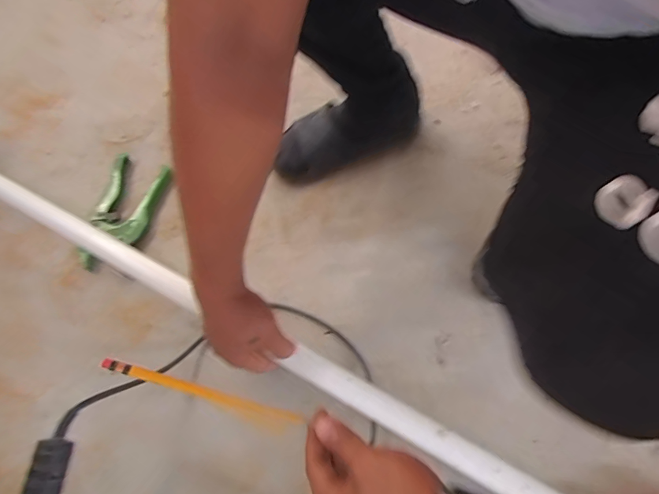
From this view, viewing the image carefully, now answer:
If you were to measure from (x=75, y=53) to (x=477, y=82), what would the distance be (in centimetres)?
81.8

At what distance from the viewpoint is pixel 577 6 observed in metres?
0.287

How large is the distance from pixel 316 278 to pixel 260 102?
0.319 m

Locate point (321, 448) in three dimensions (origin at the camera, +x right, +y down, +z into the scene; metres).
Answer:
(-0.006, 0.159, 0.319)

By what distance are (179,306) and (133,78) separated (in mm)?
540

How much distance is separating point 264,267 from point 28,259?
1.222ft

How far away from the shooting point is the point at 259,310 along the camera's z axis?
16.82 inches

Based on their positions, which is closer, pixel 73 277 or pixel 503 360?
pixel 503 360

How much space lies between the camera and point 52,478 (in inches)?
14.79

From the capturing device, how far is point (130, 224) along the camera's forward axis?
0.623 m

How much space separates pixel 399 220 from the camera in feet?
2.038

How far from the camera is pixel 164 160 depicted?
713mm

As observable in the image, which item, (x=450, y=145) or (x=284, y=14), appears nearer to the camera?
(x=284, y=14)

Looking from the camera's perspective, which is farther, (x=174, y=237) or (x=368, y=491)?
(x=174, y=237)

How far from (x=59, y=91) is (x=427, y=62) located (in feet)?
2.373

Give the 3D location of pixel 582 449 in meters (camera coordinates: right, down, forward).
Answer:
(0.293, 0.235, 0.469)

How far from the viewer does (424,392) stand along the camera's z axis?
500 millimetres

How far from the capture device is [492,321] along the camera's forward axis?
53.3 cm

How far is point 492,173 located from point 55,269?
68.6 cm

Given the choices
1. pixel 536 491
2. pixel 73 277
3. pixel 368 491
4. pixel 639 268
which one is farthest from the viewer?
pixel 73 277

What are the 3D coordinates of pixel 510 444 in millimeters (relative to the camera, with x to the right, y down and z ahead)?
(211, 231, 473)

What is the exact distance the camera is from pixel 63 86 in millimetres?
807

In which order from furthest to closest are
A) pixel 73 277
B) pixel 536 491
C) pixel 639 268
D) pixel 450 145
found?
pixel 450 145
pixel 73 277
pixel 536 491
pixel 639 268
